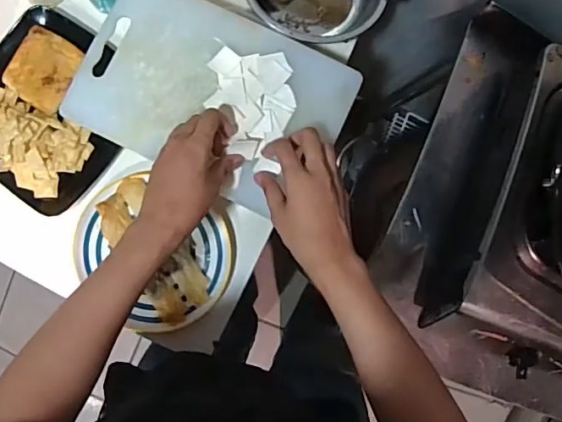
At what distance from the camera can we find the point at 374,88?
1.194 meters

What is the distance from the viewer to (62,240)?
619mm

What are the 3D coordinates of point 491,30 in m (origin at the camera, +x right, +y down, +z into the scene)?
(0.324, -0.263, 0.711)

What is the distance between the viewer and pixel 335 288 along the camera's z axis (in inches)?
18.32

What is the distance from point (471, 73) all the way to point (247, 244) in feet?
1.234

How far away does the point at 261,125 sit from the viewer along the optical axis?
0.560 meters

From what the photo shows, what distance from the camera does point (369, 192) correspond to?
112.1 centimetres

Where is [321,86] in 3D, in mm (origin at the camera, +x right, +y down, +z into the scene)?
(45, -136, 562)

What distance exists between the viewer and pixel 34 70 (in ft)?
1.986

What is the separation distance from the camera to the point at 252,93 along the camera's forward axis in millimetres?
559

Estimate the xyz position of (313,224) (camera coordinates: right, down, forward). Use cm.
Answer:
(3.0, 1.3, 48.6)

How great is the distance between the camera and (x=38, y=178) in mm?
609

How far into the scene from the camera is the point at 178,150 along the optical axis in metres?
0.484
